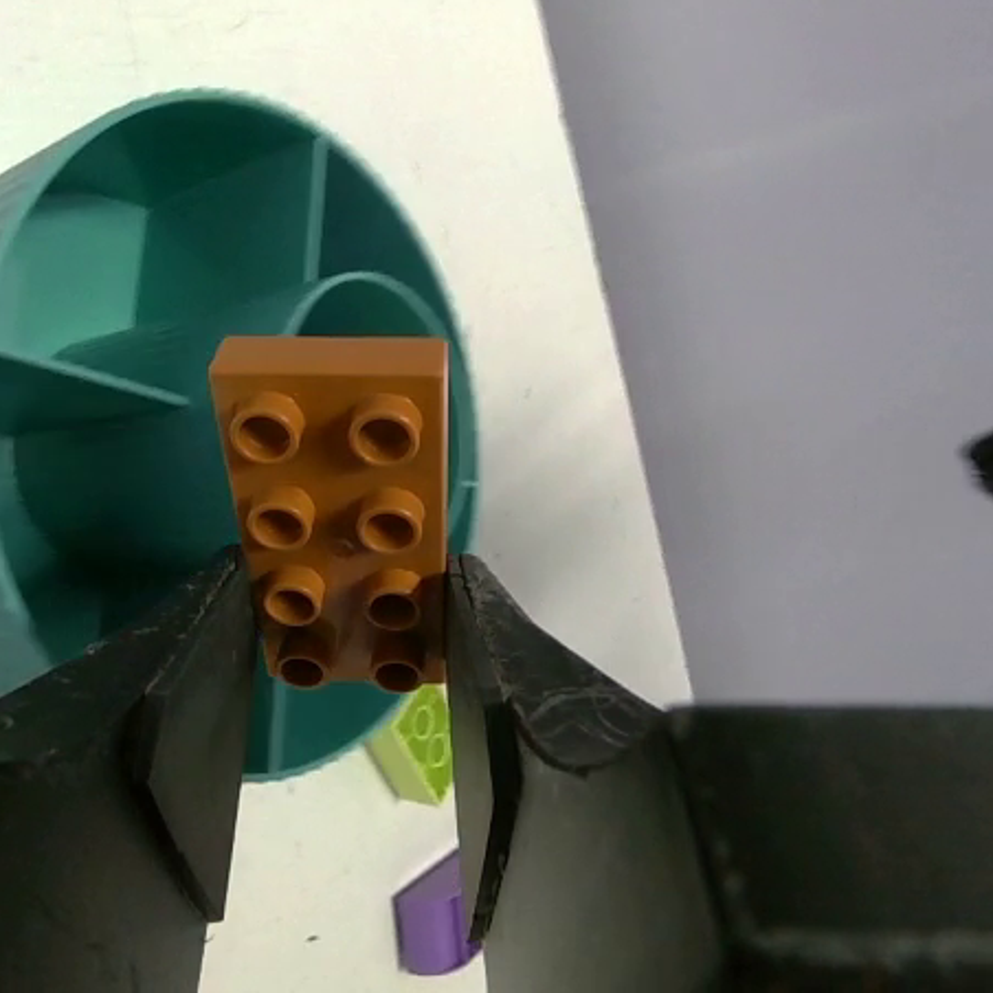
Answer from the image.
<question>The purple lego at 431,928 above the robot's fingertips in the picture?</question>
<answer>no</answer>
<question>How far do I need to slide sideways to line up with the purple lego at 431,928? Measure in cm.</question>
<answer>2.5 right</answer>
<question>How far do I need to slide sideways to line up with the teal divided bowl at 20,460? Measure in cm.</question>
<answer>8.2 left</answer>
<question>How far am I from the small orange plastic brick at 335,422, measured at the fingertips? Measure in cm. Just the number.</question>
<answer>4.0</answer>
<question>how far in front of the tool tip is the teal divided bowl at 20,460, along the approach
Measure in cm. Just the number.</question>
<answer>5.1</answer>
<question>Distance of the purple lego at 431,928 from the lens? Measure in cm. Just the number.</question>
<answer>34.8</answer>
